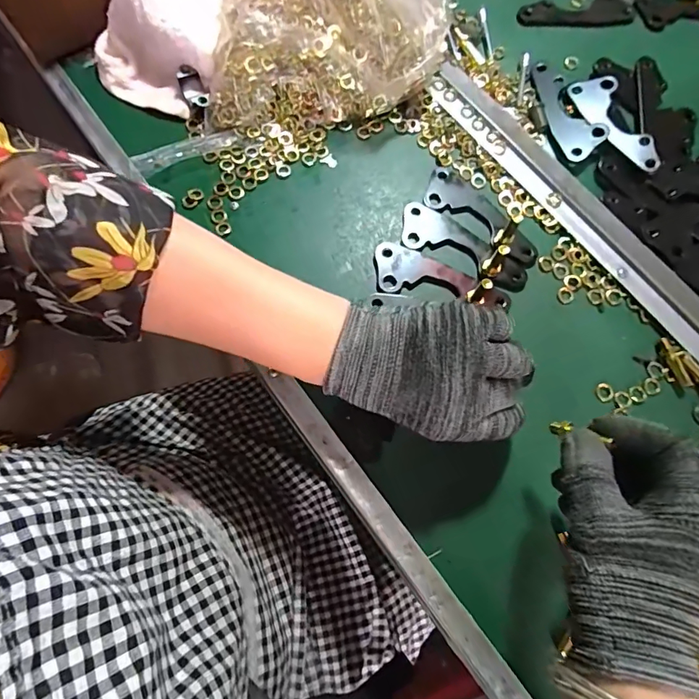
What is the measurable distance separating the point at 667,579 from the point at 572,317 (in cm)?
20.8

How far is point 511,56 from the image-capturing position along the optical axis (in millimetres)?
426

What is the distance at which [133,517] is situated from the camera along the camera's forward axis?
25.9 cm

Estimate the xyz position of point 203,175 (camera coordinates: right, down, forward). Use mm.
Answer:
(-126, -150, 391)

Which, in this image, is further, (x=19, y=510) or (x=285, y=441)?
(x=285, y=441)

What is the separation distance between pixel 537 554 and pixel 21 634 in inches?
11.06

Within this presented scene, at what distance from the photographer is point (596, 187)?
15.17 inches

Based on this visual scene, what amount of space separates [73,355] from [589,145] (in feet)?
3.566

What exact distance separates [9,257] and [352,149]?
10.97 inches

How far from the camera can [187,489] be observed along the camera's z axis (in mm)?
357

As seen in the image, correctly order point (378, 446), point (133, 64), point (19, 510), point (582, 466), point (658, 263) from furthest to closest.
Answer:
point (133, 64)
point (658, 263)
point (378, 446)
point (582, 466)
point (19, 510)

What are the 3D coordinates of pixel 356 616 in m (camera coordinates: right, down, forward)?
(0.006, 0.251, 0.426)

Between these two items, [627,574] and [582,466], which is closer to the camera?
[627,574]

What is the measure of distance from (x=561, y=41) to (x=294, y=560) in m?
0.542

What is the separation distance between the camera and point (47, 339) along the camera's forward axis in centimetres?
100.6

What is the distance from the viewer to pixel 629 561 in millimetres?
203

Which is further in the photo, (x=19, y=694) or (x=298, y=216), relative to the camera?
(x=298, y=216)

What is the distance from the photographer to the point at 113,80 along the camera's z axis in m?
0.405

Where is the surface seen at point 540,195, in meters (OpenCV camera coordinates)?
(0.161, -0.129, 0.381)

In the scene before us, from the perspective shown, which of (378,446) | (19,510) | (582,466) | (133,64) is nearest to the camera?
(19,510)

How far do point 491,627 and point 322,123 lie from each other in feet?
1.336

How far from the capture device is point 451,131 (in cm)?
40.1

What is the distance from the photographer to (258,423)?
0.478m
